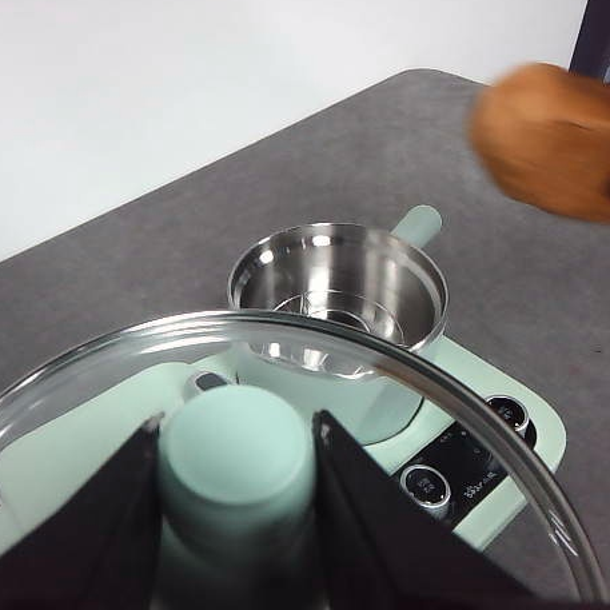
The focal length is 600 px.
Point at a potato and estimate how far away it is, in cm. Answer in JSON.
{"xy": [561, 142], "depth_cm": 22.2}
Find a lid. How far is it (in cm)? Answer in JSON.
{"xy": [67, 397], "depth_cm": 17.5}
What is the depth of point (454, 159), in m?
0.828
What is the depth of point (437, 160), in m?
0.830
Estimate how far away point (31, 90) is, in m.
0.647
